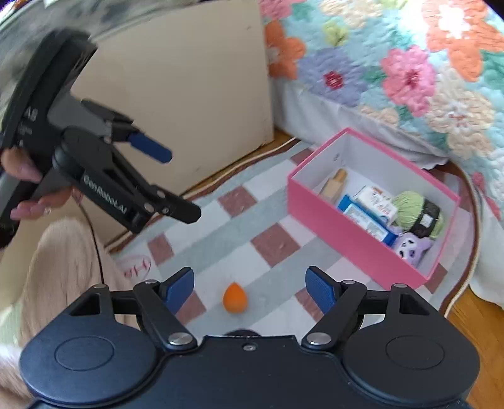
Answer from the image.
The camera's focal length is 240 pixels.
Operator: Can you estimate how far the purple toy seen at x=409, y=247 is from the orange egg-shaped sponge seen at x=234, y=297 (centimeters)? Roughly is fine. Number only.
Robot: 32
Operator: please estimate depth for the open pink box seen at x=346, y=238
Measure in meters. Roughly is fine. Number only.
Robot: 0.36
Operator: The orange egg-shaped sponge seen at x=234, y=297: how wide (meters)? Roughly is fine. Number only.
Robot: 0.04
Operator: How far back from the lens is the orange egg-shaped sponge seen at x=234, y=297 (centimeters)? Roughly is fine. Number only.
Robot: 35
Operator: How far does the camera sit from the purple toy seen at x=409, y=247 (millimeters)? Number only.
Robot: 346
